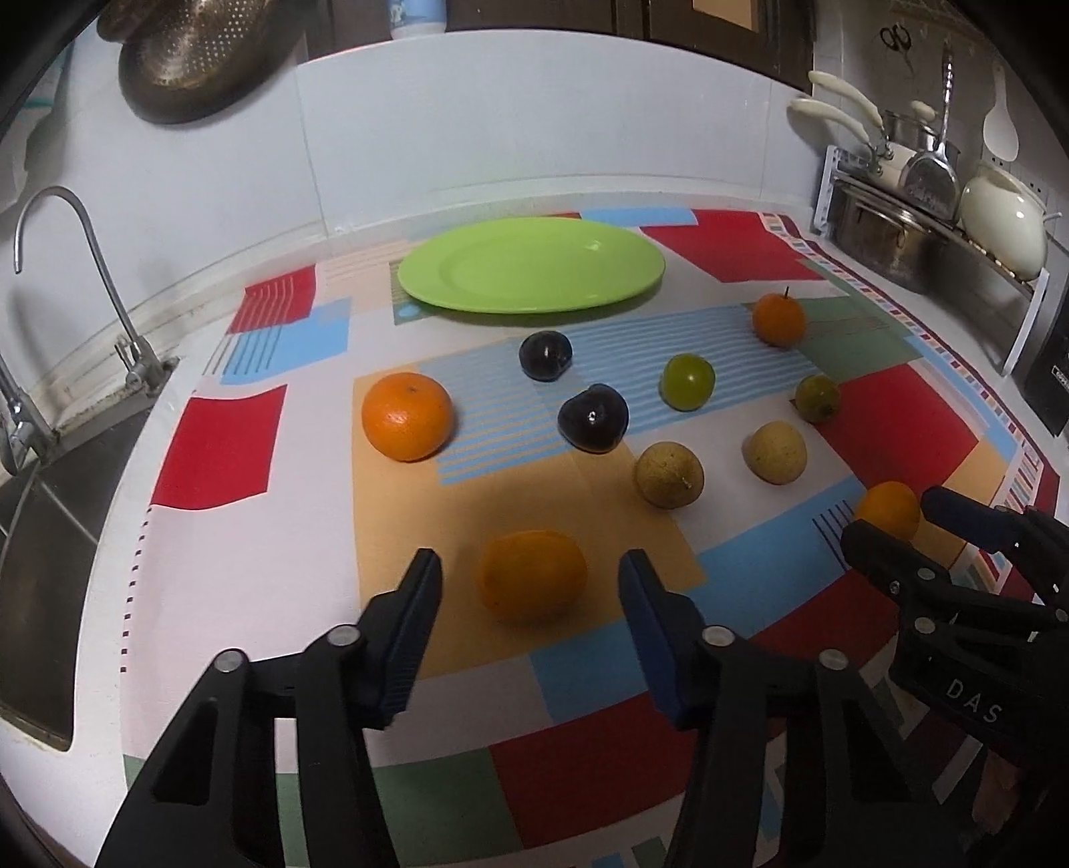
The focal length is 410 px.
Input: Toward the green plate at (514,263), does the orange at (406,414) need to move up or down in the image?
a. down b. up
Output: b.
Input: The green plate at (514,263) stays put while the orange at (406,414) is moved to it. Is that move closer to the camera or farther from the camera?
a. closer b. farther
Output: b.
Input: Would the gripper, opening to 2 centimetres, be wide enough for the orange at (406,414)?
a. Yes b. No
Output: b.
